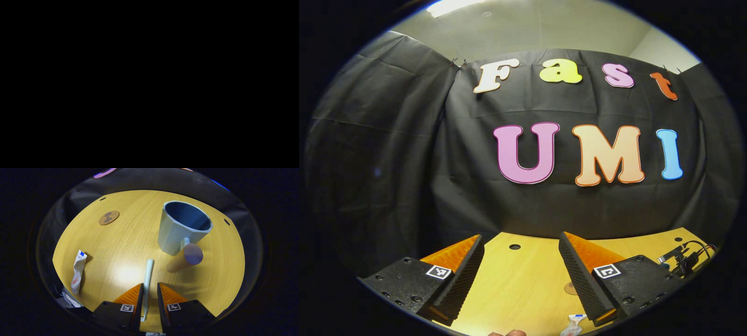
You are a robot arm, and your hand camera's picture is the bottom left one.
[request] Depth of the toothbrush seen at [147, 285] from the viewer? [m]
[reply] 0.139 m
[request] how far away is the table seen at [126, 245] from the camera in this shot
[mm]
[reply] 176 mm
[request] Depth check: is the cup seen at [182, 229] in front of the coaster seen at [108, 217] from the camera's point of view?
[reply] Yes
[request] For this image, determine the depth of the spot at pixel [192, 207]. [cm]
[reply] 8.8 cm
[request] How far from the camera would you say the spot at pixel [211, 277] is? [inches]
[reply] 5.8 in
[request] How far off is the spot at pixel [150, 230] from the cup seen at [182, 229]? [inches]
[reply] 5.1 in
